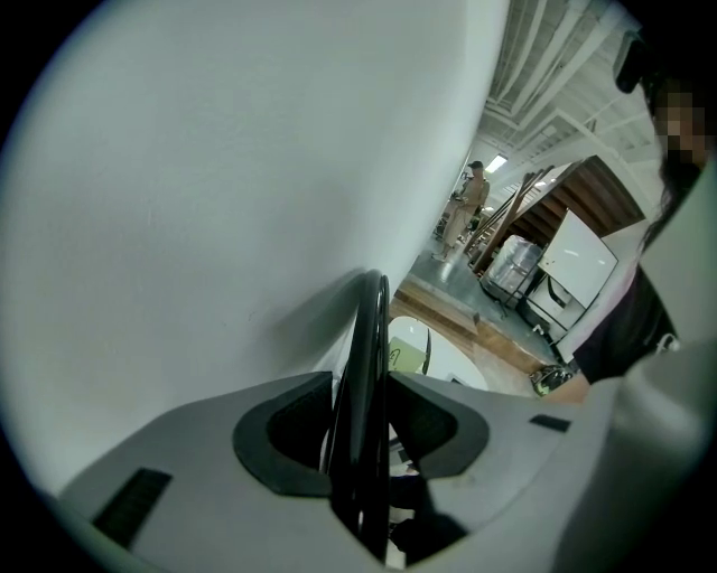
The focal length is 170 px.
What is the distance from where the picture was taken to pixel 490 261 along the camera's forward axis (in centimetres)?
309.2

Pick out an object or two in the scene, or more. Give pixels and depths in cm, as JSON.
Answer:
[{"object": "person", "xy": [473, 190], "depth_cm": 240.6}]

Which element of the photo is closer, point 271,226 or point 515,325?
point 271,226

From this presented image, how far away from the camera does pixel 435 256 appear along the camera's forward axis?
10.198ft

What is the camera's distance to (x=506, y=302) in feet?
7.279

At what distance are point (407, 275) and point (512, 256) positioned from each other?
1884mm

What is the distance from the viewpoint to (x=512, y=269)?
215.9 centimetres

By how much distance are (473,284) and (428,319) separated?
1.594 m

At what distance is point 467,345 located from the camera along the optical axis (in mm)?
1595

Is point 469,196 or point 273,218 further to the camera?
point 469,196

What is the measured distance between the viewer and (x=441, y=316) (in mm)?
1718

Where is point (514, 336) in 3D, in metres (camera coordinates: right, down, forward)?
(1.993, 0.614, 1.705)

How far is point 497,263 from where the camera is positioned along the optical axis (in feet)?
8.107

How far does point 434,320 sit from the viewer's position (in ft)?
5.758

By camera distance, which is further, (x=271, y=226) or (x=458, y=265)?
(x=458, y=265)

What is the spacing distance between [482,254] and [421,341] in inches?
137.78

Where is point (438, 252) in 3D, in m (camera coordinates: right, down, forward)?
(1.653, -0.777, 3.369)

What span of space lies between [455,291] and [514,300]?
1.311 m
